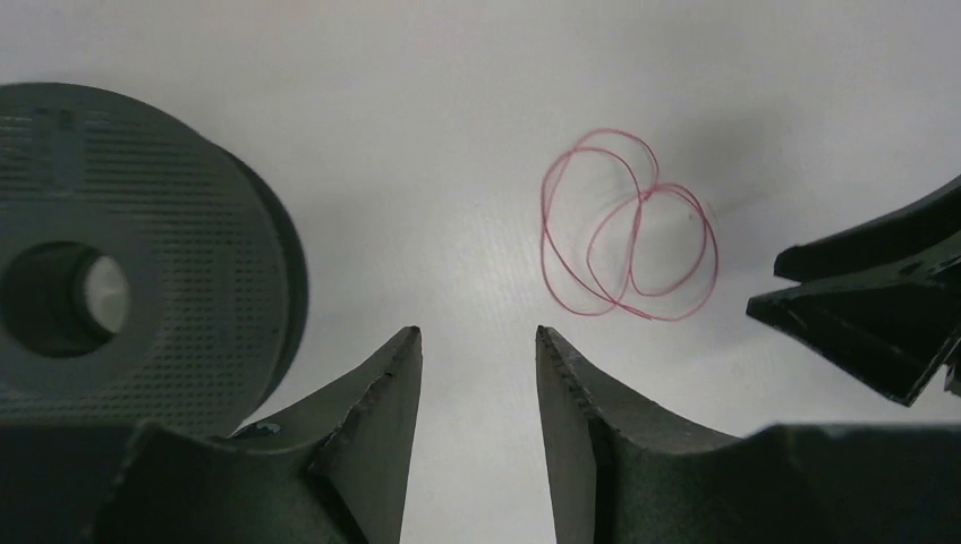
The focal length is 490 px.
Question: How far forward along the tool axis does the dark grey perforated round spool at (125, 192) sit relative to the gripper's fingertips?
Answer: 97 mm

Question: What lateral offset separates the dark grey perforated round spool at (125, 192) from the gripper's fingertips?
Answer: 168 mm to the left

